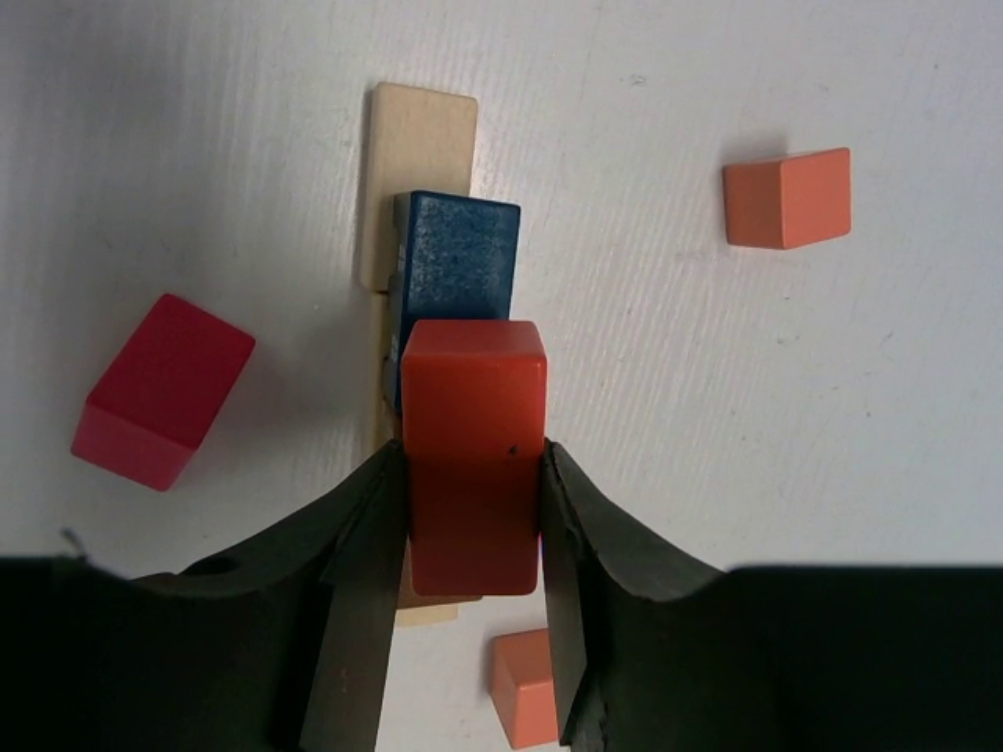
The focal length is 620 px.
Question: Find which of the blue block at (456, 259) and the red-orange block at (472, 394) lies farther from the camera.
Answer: the blue block

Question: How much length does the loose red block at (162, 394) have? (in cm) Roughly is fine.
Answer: 6 centimeters

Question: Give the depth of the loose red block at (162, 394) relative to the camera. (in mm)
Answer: 167 millimeters

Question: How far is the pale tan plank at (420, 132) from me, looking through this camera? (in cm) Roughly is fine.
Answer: 18 centimeters

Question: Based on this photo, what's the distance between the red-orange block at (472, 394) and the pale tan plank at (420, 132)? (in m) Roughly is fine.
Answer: 0.09 meters

